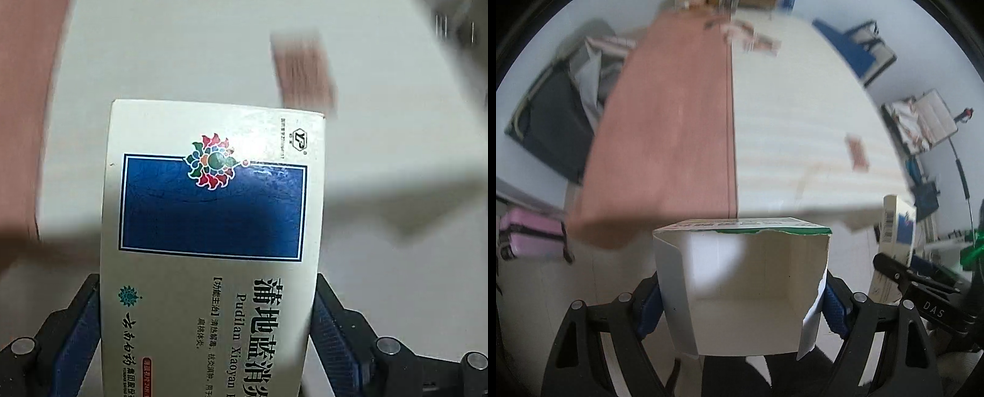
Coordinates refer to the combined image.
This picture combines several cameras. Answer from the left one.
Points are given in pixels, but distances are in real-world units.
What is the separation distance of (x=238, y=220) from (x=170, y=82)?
0.216m

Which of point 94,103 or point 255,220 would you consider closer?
point 255,220

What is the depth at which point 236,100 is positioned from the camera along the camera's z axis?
0.884 ft

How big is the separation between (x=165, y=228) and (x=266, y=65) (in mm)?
226

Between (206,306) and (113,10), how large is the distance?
0.347 m

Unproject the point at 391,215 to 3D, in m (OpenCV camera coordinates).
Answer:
(0.167, 0.020, 0.350)

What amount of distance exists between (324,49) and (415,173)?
14.0cm

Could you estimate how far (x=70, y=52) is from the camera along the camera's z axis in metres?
0.293

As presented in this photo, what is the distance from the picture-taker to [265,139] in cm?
10.2

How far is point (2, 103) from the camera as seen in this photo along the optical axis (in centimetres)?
28.2

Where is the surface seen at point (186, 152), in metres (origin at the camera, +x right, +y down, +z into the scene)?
(-0.017, -0.014, 0.099)

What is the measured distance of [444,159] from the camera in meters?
0.257

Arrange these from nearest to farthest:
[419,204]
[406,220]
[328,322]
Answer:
[328,322]
[419,204]
[406,220]

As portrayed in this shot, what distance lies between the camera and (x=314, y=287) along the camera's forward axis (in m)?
0.102

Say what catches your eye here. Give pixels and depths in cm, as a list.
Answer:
- medicine box [210, 268]: 9.8 cm

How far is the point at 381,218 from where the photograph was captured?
36.1cm

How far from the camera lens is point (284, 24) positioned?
11.56 inches
